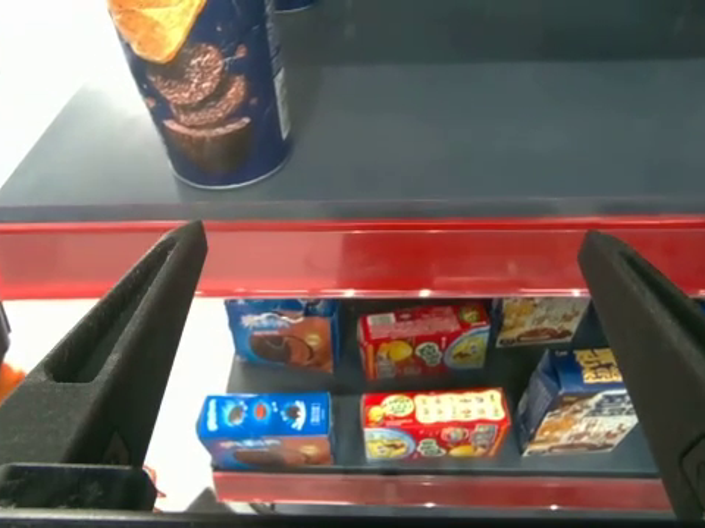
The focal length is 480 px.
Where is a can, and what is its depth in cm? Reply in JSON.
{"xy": [201, 49], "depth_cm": 18.2}
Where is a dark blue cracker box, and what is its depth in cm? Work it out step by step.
Position in the image: (263, 431)
Opposite edges: (197, 433), (331, 430)
Size in the image = sqrt((331 - 197)^2 + (433 - 430)^2) = 134 px
Actual size: about 13.5 cm
Distance = focal length * actual size / size in the image = 480 * 13.5 / 134 = 48.4 cm
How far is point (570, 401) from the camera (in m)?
0.44
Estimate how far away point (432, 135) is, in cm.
25.1
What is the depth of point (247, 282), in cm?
23.1
